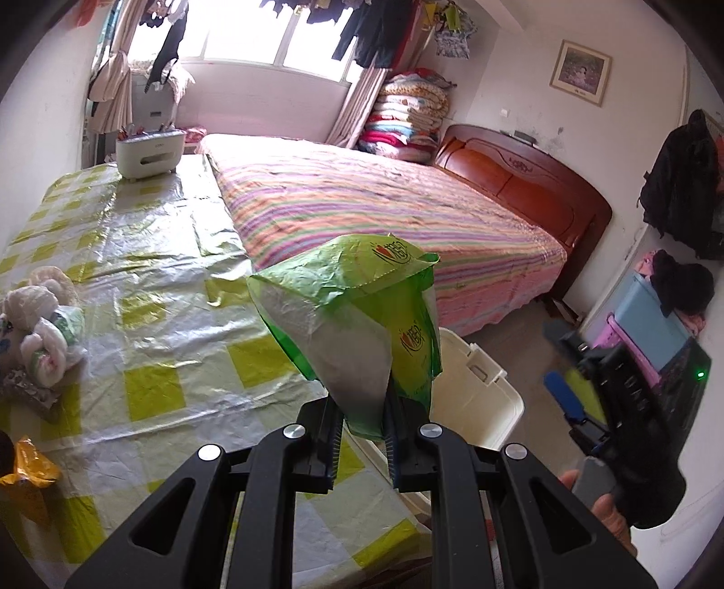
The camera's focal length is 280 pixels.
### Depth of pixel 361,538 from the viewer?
Approx. 14.9 centimetres

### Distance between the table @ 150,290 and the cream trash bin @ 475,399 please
Approx. 45.0 centimetres

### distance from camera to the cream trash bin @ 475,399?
Approx. 35.2 centimetres

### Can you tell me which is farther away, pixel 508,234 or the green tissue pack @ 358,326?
Pixel 508,234

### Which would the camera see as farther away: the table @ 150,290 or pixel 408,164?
Pixel 408,164

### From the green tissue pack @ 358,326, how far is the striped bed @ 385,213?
Approx. 64.2 centimetres

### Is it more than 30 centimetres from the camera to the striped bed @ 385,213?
Yes

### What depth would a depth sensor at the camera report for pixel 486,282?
Approx. 82.9 centimetres

